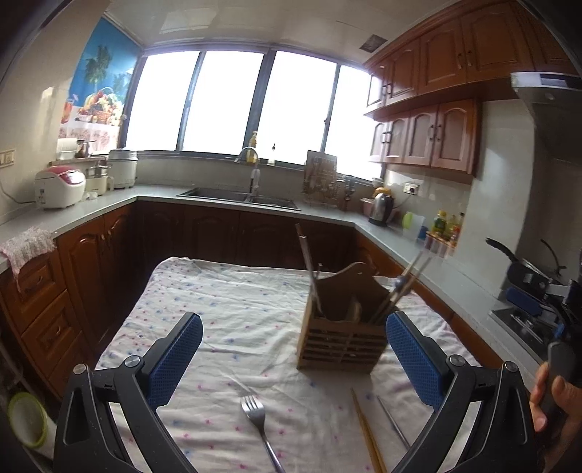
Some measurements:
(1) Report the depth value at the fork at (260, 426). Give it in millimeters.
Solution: approx. 238 millimeters
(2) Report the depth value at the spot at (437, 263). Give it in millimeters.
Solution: approx. 1015 millimeters
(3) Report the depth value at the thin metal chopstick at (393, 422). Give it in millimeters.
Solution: approx. 257 millimeters
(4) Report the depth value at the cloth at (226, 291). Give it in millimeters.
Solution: approx. 549 millimeters
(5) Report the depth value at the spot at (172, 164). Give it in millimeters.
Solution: approx. 1726 millimeters
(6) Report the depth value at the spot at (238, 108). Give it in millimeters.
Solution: approx. 1680 millimeters
